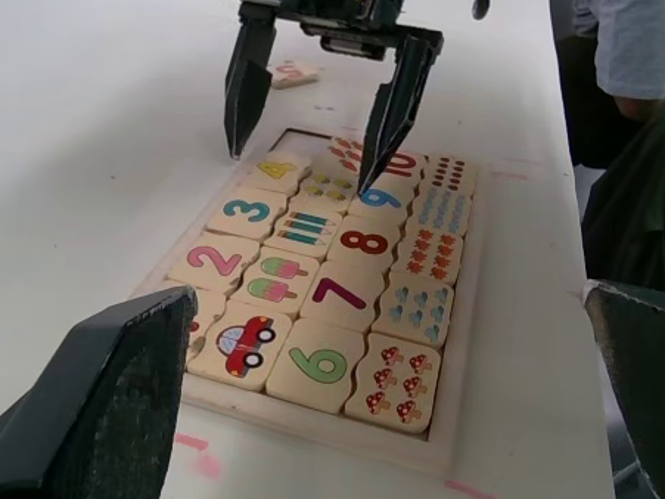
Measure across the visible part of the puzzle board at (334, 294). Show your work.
True size: about 13.0 cm
Edge pixels: (159, 264), (471, 319)
Size in the image = sqrt((471 - 159)^2 + (319 - 264)^2) = 317 px
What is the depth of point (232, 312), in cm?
22.5
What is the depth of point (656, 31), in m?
0.855
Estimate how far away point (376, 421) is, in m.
0.193
